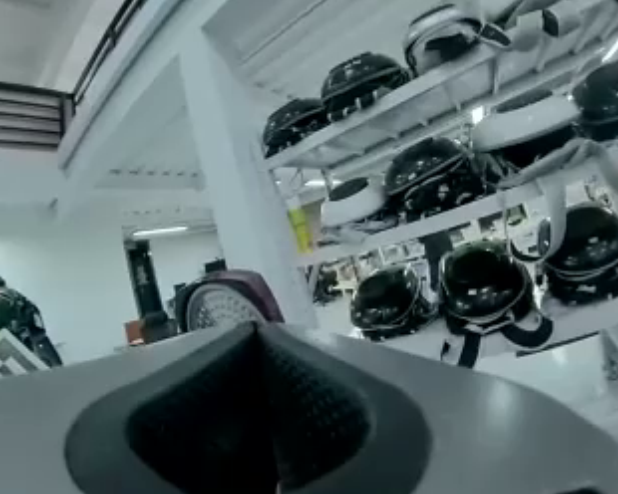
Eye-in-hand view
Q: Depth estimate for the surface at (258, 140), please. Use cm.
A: Looks like 127.7 cm.
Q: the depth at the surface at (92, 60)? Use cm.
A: Close to 233.5 cm.
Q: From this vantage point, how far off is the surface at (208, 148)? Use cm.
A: Roughly 126.5 cm from the viewpoint.
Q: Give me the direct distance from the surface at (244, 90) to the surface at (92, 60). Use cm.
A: Just about 252.6 cm.
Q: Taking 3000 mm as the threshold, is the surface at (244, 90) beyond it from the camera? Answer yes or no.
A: no
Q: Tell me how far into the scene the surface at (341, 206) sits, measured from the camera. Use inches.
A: The surface at (341, 206) sits about 45.5 in away.
